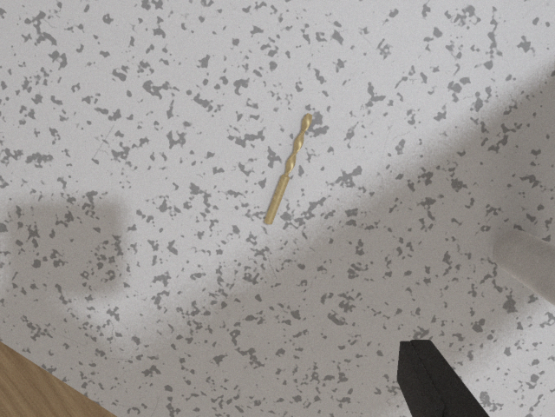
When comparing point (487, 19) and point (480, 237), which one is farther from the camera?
point (480, 237)

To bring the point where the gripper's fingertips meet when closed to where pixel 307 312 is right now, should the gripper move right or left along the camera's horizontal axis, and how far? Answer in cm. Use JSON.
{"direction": "right", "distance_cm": 3.7}

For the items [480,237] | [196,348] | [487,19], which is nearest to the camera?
[487,19]

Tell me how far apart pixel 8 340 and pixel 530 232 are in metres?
0.320

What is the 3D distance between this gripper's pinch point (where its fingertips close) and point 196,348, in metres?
0.169

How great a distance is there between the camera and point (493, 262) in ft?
0.763

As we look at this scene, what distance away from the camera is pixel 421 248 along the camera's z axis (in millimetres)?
233

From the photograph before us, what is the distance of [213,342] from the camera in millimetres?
250

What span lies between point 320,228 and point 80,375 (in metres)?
0.180

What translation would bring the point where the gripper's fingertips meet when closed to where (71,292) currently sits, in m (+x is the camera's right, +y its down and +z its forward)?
(-0.107, 0.017, 0.153)

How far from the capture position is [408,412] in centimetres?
25.5

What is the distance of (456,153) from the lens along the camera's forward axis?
0.221 meters

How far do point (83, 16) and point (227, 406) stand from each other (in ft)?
0.794

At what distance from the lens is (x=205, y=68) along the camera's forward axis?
217mm

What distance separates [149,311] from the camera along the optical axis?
24.8cm

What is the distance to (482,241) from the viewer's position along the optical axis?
23.0cm

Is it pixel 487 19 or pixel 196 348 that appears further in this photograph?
pixel 196 348

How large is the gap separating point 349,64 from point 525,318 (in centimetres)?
17.9

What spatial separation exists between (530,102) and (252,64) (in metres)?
0.148

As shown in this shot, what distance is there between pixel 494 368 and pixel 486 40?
0.189 m

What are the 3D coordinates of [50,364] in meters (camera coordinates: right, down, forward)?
(-0.144, 0.099, 0.258)

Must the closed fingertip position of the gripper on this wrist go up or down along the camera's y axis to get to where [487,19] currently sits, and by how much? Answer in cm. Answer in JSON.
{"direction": "up", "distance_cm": 13.0}

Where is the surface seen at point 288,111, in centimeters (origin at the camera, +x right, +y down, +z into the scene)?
(0.6, -5.2, 22.0)

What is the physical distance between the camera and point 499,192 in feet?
0.735

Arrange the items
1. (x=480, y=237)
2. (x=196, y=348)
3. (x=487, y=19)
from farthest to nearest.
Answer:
1. (x=196, y=348)
2. (x=480, y=237)
3. (x=487, y=19)

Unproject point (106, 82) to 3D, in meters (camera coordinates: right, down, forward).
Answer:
(-0.093, -0.068, 0.220)
